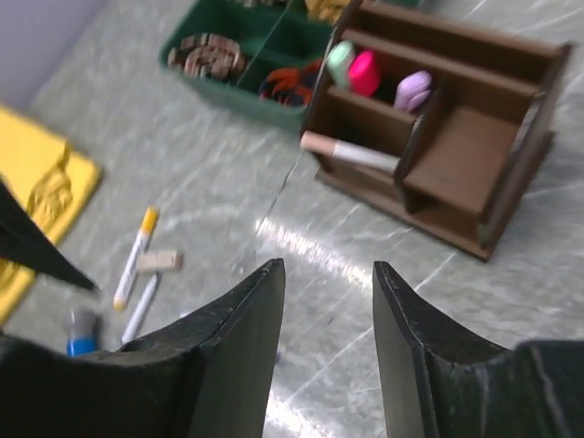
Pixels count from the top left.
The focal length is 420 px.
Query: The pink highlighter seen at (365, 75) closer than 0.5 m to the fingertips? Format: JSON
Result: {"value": true}
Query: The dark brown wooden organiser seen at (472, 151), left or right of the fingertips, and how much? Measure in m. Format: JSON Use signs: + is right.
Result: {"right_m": 0.110}
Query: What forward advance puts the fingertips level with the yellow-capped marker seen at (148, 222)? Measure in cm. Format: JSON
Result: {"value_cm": 24.1}
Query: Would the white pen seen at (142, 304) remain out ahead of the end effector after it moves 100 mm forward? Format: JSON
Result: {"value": true}
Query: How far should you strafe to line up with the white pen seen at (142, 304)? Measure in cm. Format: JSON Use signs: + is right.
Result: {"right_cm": -22.1}
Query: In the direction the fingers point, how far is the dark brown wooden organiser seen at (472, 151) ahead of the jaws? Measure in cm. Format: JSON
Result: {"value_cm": 17.7}
